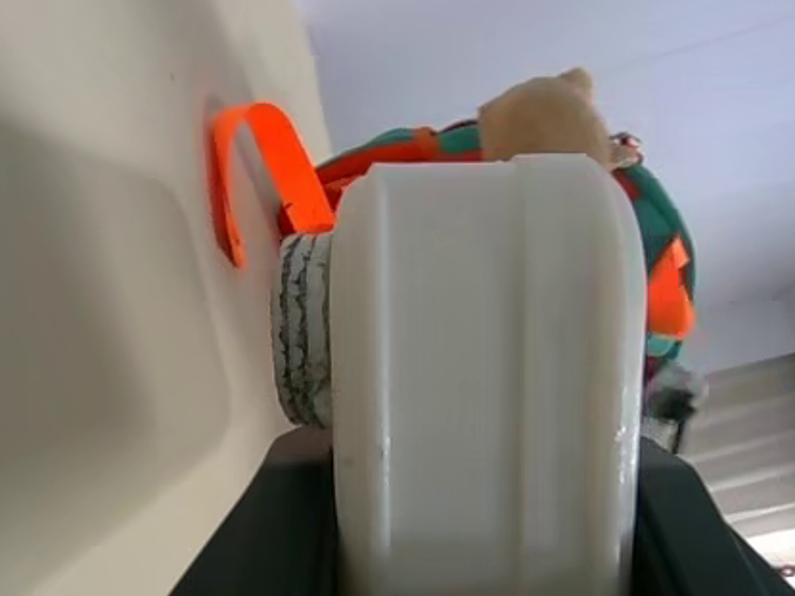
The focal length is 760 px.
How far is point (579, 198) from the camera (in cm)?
6.6
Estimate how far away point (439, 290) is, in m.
0.066
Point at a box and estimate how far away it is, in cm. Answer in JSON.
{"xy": [483, 414], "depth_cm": 6.5}
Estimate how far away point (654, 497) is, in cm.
7.1
